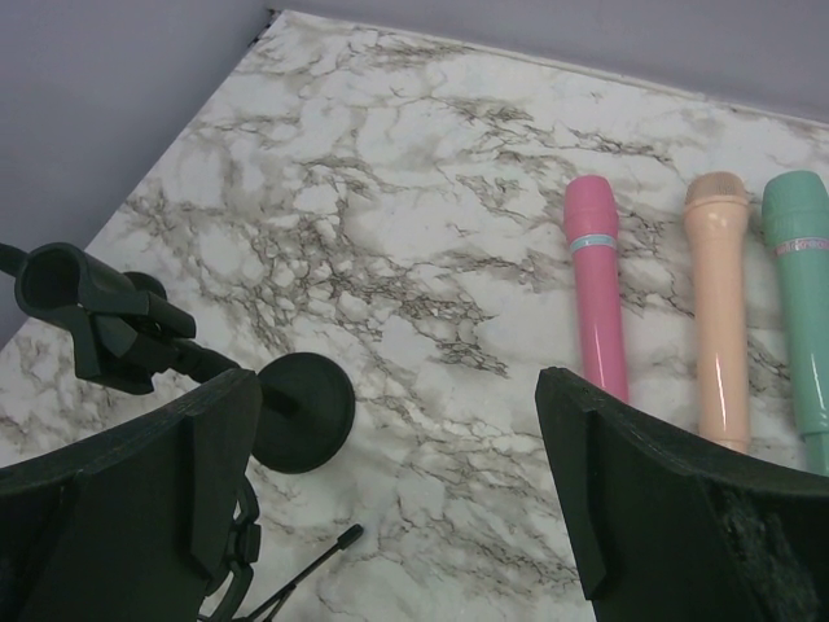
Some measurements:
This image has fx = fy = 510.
Prompt: Would pushing the teal-green microphone located at [795, 200] away from the pink microphone located at [591, 219] send it rightward in this image?
Response: Yes.

Prompt: If the pink microphone located at [591, 219] were turned to face toward the teal-green microphone located at [795, 200], which way would it face in the image, right or left?
Response: Right.

